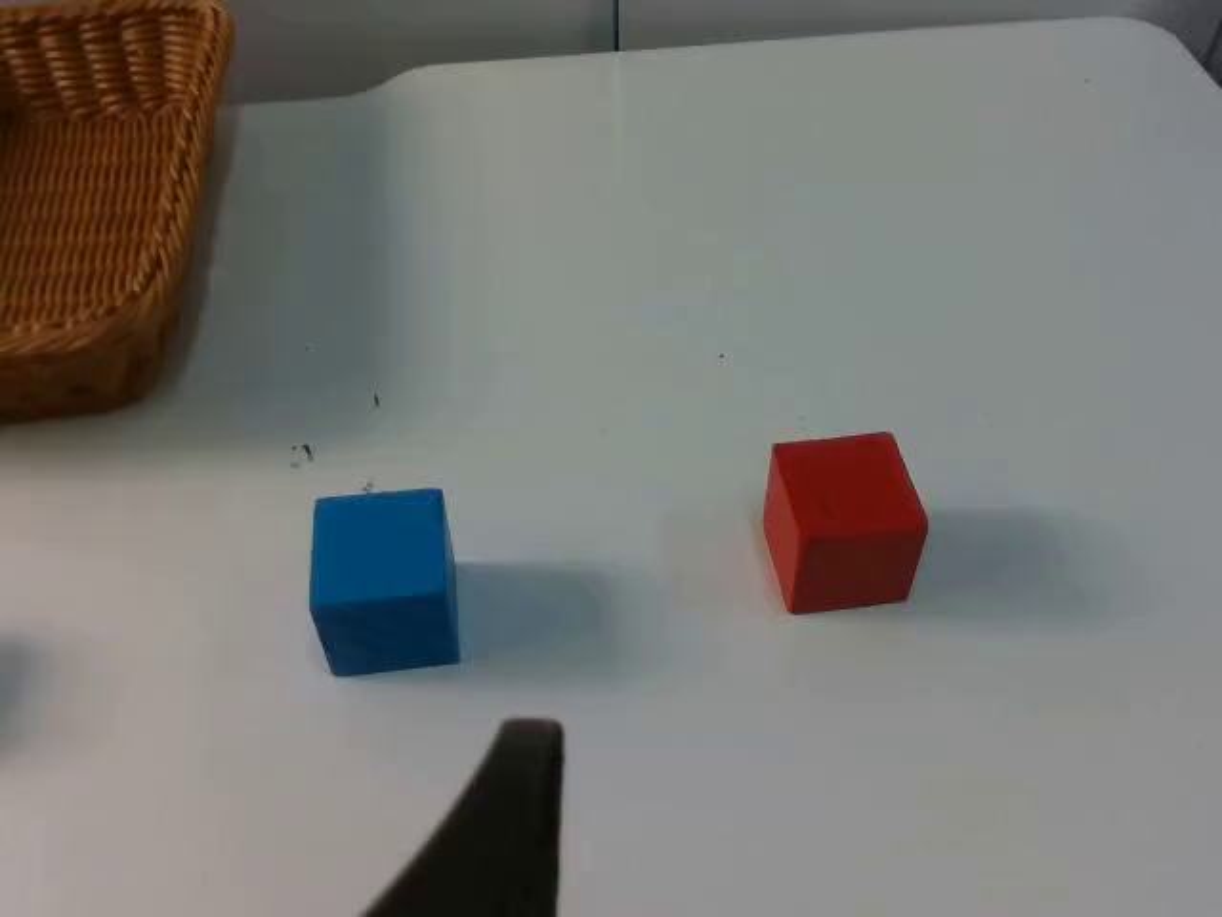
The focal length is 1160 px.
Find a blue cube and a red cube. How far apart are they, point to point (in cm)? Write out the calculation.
Blue cube: pixel (384, 581), depth ≈ 42.3 cm
Red cube: pixel (844, 520), depth ≈ 43.5 cm
Gap across the image ≈ 17.1 cm
Depth gap = 43.5 - 42.3 = 1.2 cm
Total distance = √(gap across the image² + depth gap²) = √(17.1² + 1.2²) = 17.1 cm
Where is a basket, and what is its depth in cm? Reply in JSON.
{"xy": [98, 193], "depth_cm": 65.6}
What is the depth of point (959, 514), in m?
0.506
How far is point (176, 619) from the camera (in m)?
0.473
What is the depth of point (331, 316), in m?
0.595
